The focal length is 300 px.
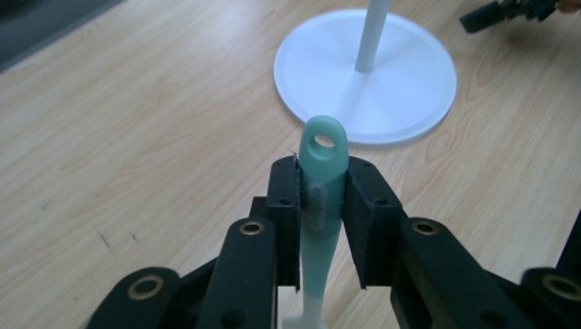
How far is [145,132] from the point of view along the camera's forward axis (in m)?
0.323

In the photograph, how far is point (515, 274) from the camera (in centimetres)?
24.6

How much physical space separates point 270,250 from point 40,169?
350mm

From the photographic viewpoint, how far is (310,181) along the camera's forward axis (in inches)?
3.90

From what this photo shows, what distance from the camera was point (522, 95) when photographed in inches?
13.03

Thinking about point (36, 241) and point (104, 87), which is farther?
point (104, 87)

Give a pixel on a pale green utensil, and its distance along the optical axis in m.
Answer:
(321, 180), 0.097 m

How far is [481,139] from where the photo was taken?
307 millimetres

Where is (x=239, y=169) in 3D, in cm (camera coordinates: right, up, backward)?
(-5.2, -0.5, -29.9)

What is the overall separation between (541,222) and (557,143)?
0.095 m

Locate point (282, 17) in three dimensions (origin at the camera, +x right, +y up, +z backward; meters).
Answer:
(-0.011, 0.201, -0.403)

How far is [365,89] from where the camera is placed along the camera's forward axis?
33.0 centimetres

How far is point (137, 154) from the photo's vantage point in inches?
12.22

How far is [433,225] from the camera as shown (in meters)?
0.071

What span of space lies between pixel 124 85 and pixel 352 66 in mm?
273

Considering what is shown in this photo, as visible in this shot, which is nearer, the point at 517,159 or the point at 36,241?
the point at 36,241

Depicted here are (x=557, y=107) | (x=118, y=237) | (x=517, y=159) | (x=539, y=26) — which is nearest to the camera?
(x=118, y=237)

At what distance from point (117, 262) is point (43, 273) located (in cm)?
6.4
